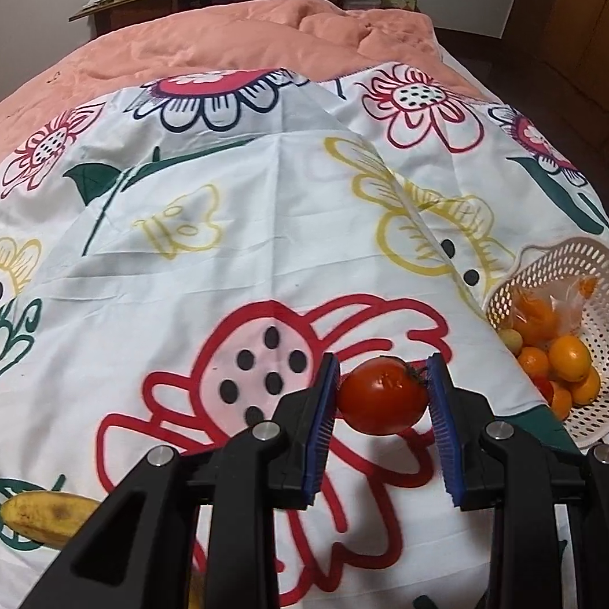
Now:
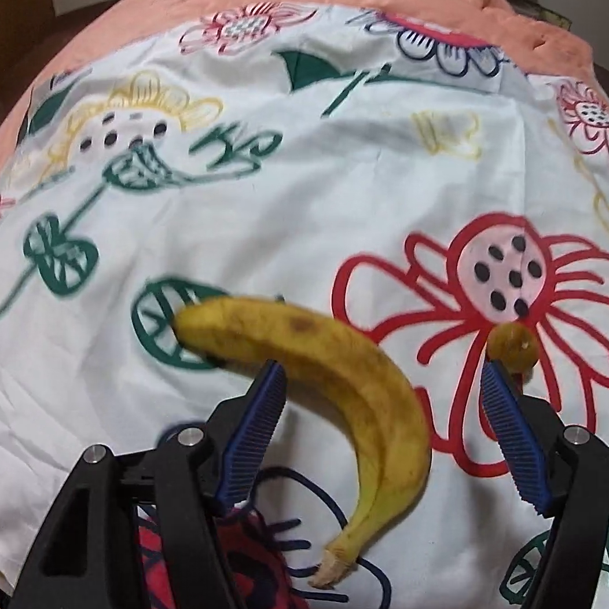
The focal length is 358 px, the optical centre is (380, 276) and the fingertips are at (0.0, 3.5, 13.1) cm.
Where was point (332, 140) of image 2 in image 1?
[79, 289]
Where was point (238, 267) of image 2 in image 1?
[28, 459]
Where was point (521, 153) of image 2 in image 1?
[269, 212]
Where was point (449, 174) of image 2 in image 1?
[187, 280]
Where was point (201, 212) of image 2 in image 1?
out of view
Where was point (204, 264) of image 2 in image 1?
[7, 464]
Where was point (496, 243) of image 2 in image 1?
[245, 346]
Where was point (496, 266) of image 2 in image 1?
[247, 375]
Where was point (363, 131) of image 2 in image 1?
[100, 267]
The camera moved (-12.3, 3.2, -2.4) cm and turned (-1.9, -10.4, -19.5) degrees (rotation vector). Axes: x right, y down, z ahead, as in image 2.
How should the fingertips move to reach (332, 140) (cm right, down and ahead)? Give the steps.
Match in image 1: (79, 289)
Lens distortion: too large to triangulate
Depth ≈ 22.7 cm
Right of the camera ≈ -3.3 cm
Down from the camera ≈ -9.1 cm
From the fingertips = (right, down, depth) − fingertips = (-3.3, -9.1, 22.7) − (0.0, 3.5, 13.1) = (-3.3, -12.6, 9.6) cm
Between the fingers? no
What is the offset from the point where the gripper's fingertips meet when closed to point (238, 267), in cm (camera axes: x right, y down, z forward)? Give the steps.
Match in image 1: (28, 459)
Lens distortion: too large to triangulate
Depth ≈ 15.6 cm
Right of the camera ≈ -6.6 cm
Down from the camera ≈ -0.4 cm
From the fingertips = (right, down, depth) − fingertips = (-6.6, -0.4, 15.6) − (0.0, 3.5, 13.1) = (-6.6, -3.9, 2.5) cm
Between the fingers? no
